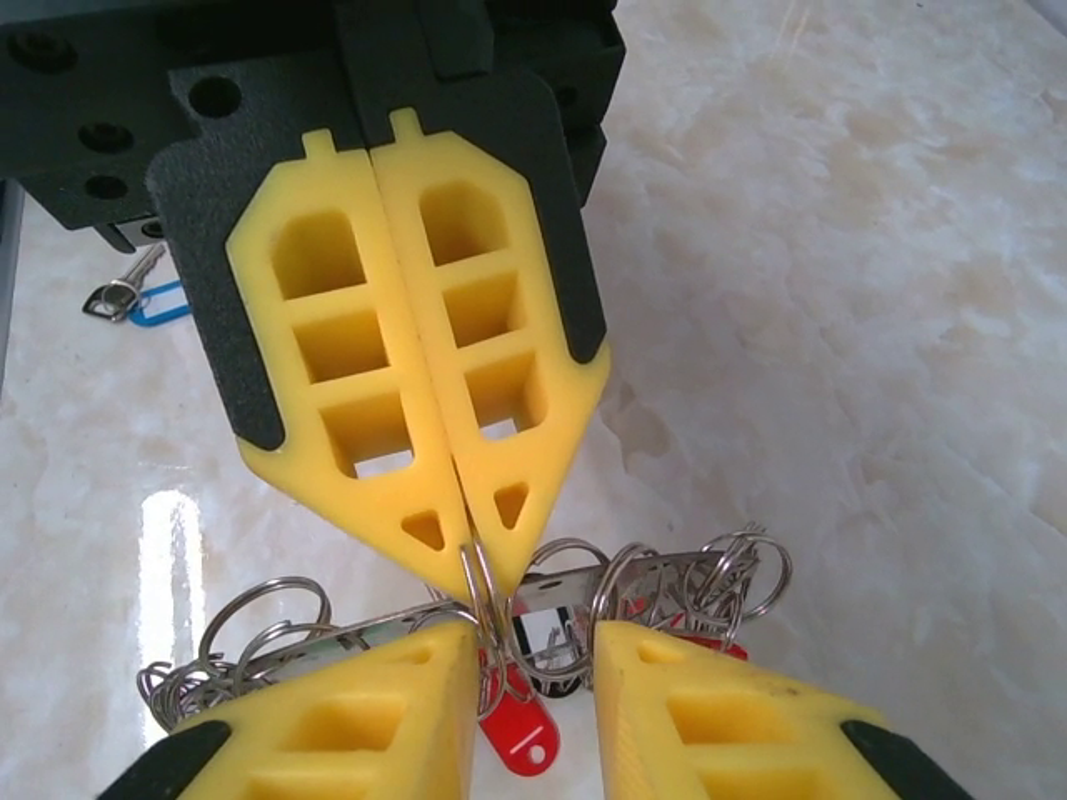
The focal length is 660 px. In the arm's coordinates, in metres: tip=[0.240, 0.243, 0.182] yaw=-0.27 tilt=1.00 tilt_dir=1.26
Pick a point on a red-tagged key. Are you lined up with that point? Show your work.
Red-tagged key: at (525, 734)
Going straight down, the gripper lands at: (510, 744)
Offset right in the picture ≈ 0.005 m
Offset up in the picture ≈ 0.004 m
Picture right, in the arm's axes = (cos(yaw), sin(yaw)) = (cos(-0.27), sin(-0.27)) = (0.964, -0.267)
Picture up, in the arm's axes = (-sin(yaw), cos(yaw)) = (0.267, 0.964)
Move = offset right * picture right + offset up * picture up = 0.005 * (0.964, -0.267) + 0.004 * (0.267, 0.964) = (0.006, 0.003) m
New position = tip + move = (0.240, 0.243) + (0.006, 0.003) = (0.246, 0.246) m
Distance to move = sqrt(0.006^2 + 0.003^2) = 0.007 m
Lined up (within 0.02 m)? 0.007 < 0.02, so yes
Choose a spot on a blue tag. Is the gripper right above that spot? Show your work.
Blue tag: at (147, 300)
Going straight down, the gripper lands at: (510, 744)
Offset right in the picture ≈ -0.182 m
Offset up in the picture ≈ 0.196 m
Picture right, in the arm's axes = (cos(yaw), sin(yaw)) = (cos(-0.27), sin(-0.27)) = (0.964, -0.267)
Picture up, in the arm's axes = (-sin(yaw), cos(yaw)) = (0.267, 0.964)
Move = offset right * picture right + offset up * picture up = -0.182 * (0.964, -0.267) + 0.196 * (0.267, 0.964) = (-0.123, 0.238) m
New position = tip + move = (0.240, 0.243) + (-0.123, 0.238) = (0.117, 0.481) m
Distance to move = sqrt((-0.123)^2 + 0.238^2) = 0.268 m
Lined up (within 0.02 m)? 0.268 >= 0.02, so no
